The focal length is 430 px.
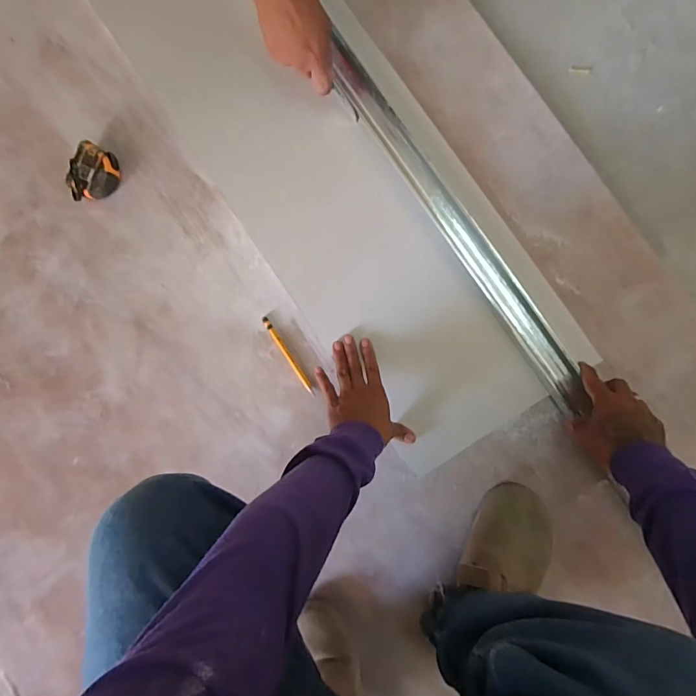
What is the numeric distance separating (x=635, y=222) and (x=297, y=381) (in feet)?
1.824

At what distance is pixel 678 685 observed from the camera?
22.5 centimetres

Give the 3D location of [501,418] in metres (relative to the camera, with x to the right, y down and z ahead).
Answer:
(0.225, 0.103, 0.630)

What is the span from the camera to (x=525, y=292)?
0.609 meters

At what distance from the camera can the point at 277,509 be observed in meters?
0.360

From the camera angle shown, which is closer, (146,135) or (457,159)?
(457,159)

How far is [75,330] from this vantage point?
0.691 meters

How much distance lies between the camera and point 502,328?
616mm

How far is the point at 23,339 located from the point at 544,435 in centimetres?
82.9

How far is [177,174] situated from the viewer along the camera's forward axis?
682 mm

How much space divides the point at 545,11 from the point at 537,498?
2.342 feet

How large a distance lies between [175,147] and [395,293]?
1.381ft

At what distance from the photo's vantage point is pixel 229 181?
665mm

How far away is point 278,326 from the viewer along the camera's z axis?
2.179 feet

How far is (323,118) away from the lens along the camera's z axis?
63.9cm

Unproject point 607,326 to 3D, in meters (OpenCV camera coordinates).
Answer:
(0.373, -0.031, 0.617)

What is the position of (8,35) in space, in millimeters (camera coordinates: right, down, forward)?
(-561, -517, 710)

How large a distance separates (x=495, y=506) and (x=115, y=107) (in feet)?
2.781

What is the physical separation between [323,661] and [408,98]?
32.25 inches
